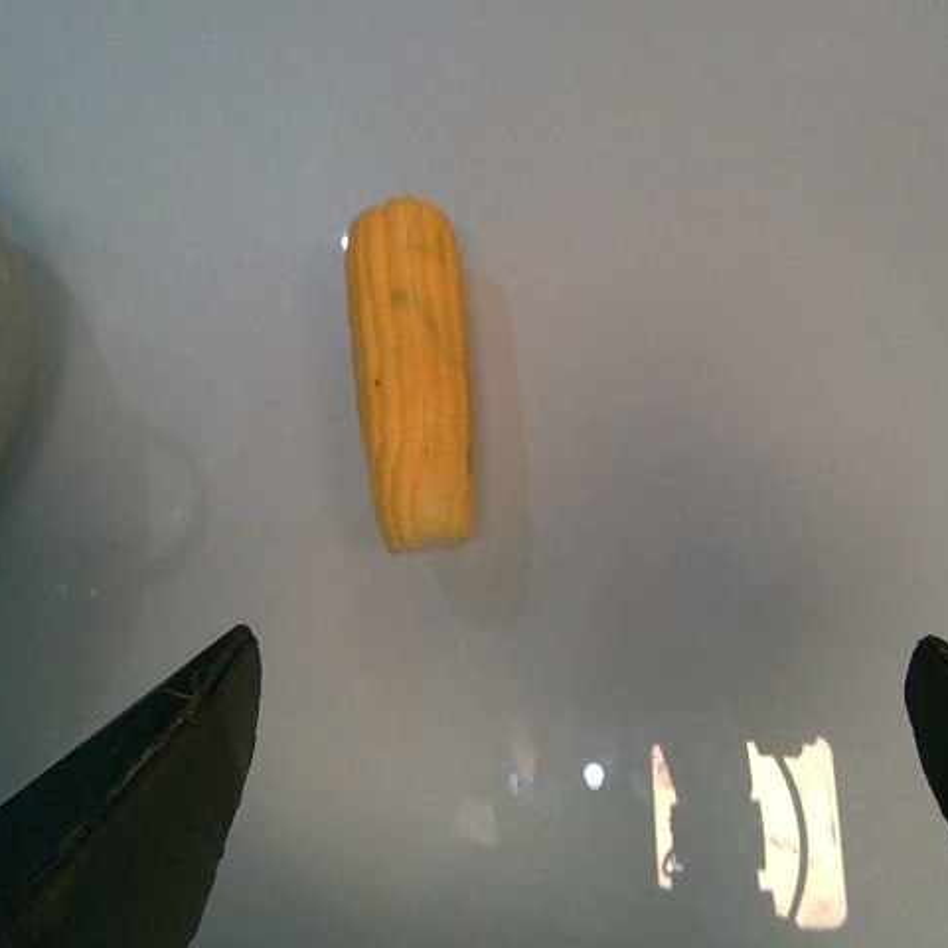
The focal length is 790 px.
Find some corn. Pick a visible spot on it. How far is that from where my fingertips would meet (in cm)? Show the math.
Where the fingertips would meet: pixel (579, 660), depth ~ 10.0 cm
Corn: pixel (413, 378), depth ~ 31.3 cm
Forward = object depth - fingertip depth = 31.3 - 10.0 = 21.3 cm
Right of the fingertips ~ -4.9 cm
Down from the fingertips ~ -6.4 cm
Straight-line distance = sqrt(forward**2 + right**2 + down**2) = sqrt(21.3**2 + (-4.9)**2 + (-6.4)**2) = 22.8 cm
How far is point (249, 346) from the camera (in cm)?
39.5
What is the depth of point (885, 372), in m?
0.344
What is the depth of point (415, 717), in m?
0.343
